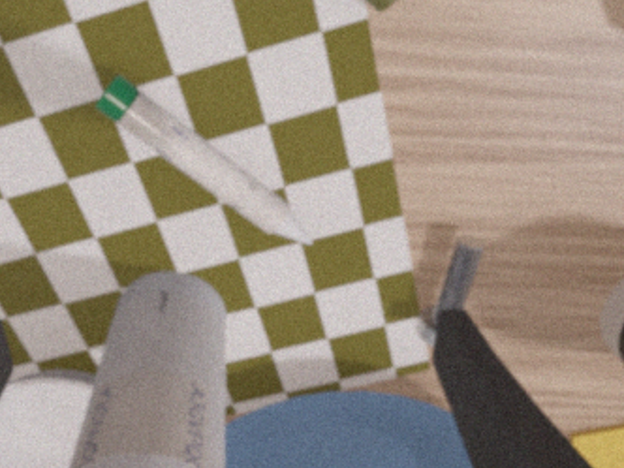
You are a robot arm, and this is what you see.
In 3D, how far are the fingertips from the bolt near x=453, y=284?
A: 6.7 cm
B: 31.6 cm
C: 14.5 cm
Answer: C
depth of the marker near x=198, y=158
A: 21.8 cm
B: 43.1 cm
Answer: A
remaining fingertip advance to the bowl near x=34, y=435?
A: 10.4 cm
B: 16.0 cm
Answer: A
Relative to the gripper, how far over to the left or right is the marker near x=198, y=158?
Answer: 1.2 cm to the left.
Give the along-axis distance from the fingertip plane to pixel x=427, y=136.
A: 11.1 cm
B: 24.6 cm
C: 16.5 cm
Answer: A
distance left right from fingers to the bowl near x=34, y=435?
A: 10.5 cm to the right
B: 10.5 cm to the left
Answer: B
Test item: indicate whether pixel x=427, y=136 is located left or right of the gripper.
A: right
B: left
Answer: A
